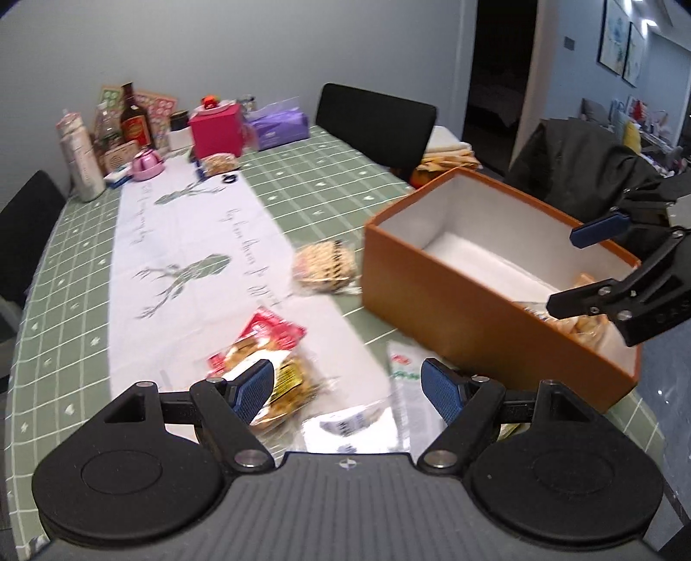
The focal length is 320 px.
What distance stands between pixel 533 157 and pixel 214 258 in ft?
2.776

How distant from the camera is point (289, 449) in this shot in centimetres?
26.4

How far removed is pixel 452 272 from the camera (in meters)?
0.262

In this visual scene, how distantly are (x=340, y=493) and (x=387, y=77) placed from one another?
1.356 metres

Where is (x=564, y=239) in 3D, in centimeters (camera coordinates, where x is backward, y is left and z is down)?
(-35.8, -29.3, -6.5)

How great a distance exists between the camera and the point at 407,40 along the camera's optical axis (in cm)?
98.8

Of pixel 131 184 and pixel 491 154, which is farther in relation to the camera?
pixel 491 154

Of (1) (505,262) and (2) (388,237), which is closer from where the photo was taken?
(2) (388,237)

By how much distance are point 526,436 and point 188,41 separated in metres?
1.103

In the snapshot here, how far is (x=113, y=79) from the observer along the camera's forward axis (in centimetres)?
60.7

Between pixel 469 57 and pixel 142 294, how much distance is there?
1.578m

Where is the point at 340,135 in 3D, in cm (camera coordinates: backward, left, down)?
(-87.0, 1.9, -44.7)

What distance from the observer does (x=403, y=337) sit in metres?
0.356

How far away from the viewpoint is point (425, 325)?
32.4cm

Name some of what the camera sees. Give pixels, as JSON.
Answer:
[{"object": "yellow snack bag", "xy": [276, 380]}, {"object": "clear packet", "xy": [345, 424]}]

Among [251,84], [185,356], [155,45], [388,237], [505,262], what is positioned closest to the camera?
[388,237]

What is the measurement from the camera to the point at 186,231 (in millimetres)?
502

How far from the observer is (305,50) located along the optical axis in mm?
865
